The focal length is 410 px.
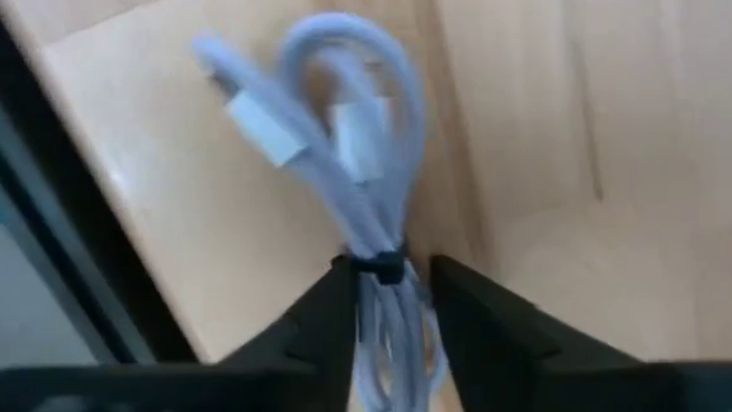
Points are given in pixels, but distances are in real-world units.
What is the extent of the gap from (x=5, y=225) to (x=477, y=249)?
0.417 feet

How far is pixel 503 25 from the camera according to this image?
83 millimetres

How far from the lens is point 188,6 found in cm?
8.6

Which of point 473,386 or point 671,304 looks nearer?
point 473,386

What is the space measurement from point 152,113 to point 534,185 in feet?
0.30

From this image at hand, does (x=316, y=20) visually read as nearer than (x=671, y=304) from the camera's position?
Yes

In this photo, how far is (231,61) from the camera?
0.09 meters

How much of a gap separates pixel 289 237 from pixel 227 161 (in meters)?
0.02

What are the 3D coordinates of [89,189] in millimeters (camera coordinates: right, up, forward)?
(-72, 4, 105)

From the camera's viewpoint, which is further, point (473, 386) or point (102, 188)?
point (102, 188)

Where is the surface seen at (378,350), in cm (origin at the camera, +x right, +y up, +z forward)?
(0.3, -3.7, 10.6)

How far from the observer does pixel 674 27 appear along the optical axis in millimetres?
81

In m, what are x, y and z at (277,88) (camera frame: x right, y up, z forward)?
(-0.019, 0.025, 0.088)

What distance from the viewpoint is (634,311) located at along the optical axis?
10.5 cm

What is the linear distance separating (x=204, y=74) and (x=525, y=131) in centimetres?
7.2

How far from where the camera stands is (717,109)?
8.6 cm

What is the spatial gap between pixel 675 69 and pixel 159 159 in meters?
0.12

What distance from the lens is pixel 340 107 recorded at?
89 mm

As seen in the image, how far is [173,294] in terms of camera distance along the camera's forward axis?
116 mm

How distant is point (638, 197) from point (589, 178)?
0.01m

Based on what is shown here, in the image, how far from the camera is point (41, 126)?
10.0 centimetres
